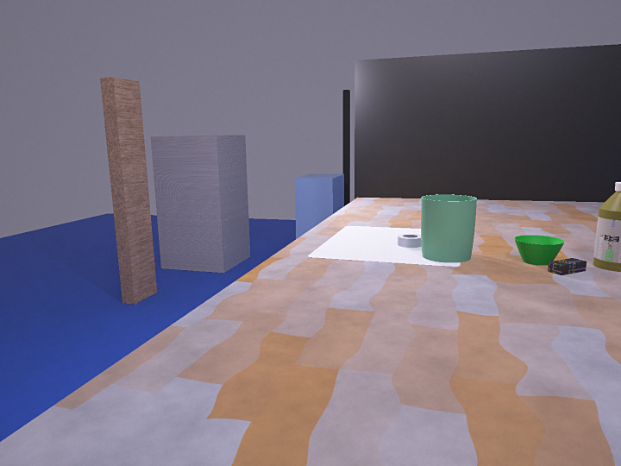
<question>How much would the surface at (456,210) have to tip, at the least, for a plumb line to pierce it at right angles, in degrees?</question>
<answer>Roughly 90 degrees.</answer>
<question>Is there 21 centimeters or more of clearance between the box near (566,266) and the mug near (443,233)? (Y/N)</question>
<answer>N.</answer>
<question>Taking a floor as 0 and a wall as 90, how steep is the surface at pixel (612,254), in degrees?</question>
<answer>Roughly 90 degrees.</answer>
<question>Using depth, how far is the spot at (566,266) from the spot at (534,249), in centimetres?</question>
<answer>Roughly 6 centimeters.</answer>
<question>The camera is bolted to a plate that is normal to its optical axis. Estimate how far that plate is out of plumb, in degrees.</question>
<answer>Roughly 11 degrees.</answer>
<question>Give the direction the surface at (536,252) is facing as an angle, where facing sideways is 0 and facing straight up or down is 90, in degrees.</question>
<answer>Roughly 23 degrees.</answer>
